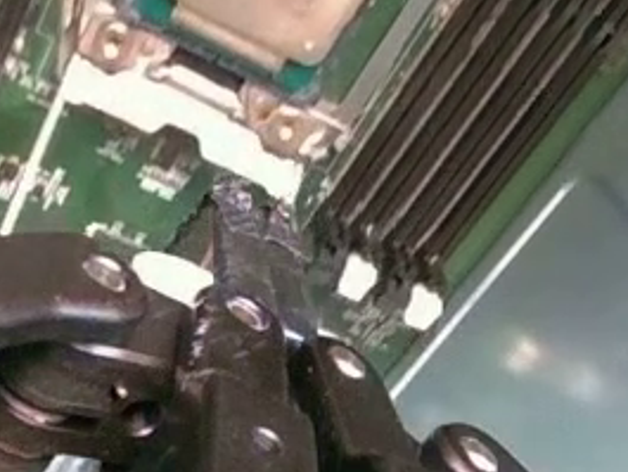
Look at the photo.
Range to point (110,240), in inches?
9.8 inches
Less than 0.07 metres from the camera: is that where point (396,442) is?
no
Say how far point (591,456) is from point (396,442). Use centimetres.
9.7 centimetres
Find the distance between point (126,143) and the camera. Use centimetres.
23.4 centimetres
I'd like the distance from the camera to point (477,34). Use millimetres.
230 millimetres
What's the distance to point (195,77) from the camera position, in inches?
8.7 inches
